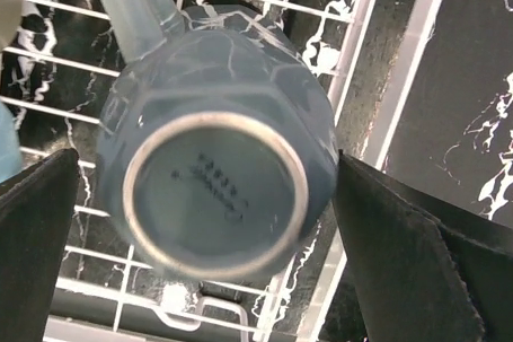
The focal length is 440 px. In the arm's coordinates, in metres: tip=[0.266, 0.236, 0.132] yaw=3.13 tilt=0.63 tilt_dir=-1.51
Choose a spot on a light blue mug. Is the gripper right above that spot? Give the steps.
Light blue mug: pixel (218, 149)
Going straight down, the gripper lands at: (201, 163)
Error right in the picture ≈ 0.007 m
Error up in the picture ≈ 0.017 m
Picture right, in the arm's axes = (cos(yaw), sin(yaw)) = (cos(3.13), sin(3.13)) = (-1.000, 0.012)
Picture up, in the arm's axes = (-sin(yaw), cos(yaw)) = (-0.012, -1.000)
Move = error right * picture right + error up * picture up = 0.007 * (-1.000, 0.012) + 0.017 * (-0.012, -1.000) = (-0.007, -0.017) m
Goal = tip + move = (0.266, 0.236) + (-0.007, -0.017) = (0.259, 0.219) m
Length of the move = sqrt((-0.007)^2 + (-0.017)^2) = 0.018 m
Lined up (within 0.02 m)? 0.018 < 0.02, so yes
